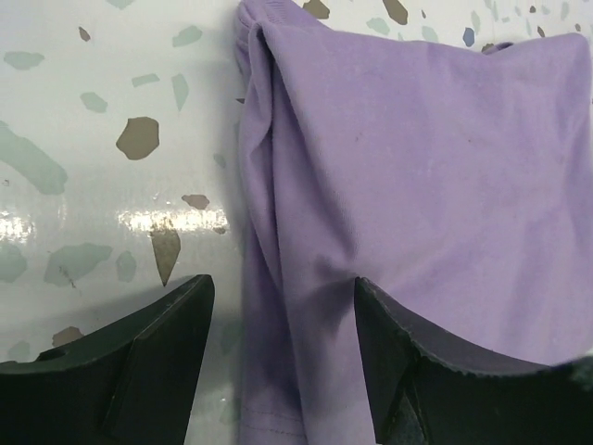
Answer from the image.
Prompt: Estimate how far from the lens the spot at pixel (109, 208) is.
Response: 13.5 centimetres

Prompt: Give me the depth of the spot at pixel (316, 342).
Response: 14.6 centimetres

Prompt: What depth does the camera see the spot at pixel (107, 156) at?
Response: 13.6 centimetres

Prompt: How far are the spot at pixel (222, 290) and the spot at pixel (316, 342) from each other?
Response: 4.5 centimetres

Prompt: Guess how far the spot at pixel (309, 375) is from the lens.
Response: 14.7 centimetres

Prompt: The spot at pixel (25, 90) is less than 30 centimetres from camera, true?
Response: Yes

